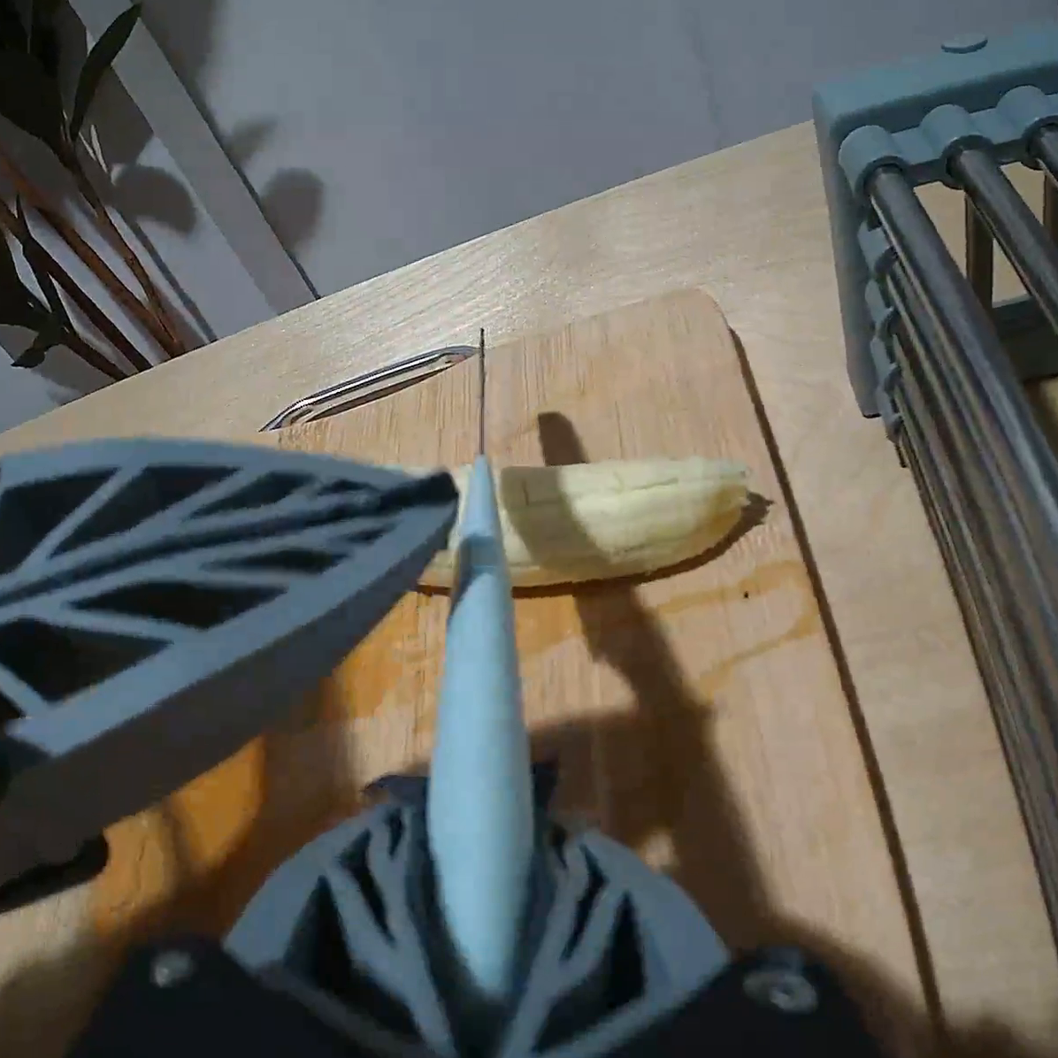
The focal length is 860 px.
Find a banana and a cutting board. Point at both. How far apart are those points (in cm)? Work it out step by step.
Banana: at (609, 517), depth ≈ 19.8 cm
Cutting board: at (687, 706), depth ≈ 18.4 cm
Offset across the image ≈ 4.4 cm
Depth offset = 19.8 - 18.4 = 1.4 cm
Straight-line distance = √(offset across the image² + depth offset²) = √(4.4² + 1.4²) = 4.6 cm
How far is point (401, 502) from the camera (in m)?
0.116
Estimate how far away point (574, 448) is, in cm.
24.7
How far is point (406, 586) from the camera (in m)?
0.114
